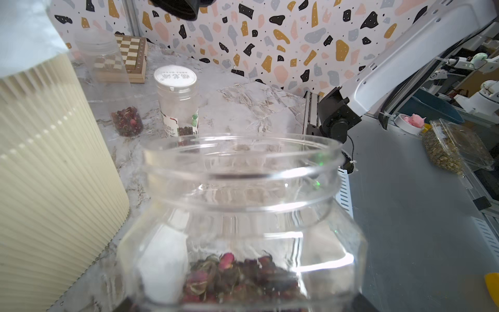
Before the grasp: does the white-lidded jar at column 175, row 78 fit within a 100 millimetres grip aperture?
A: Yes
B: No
A
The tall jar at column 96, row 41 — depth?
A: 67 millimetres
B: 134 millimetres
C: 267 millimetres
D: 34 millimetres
C
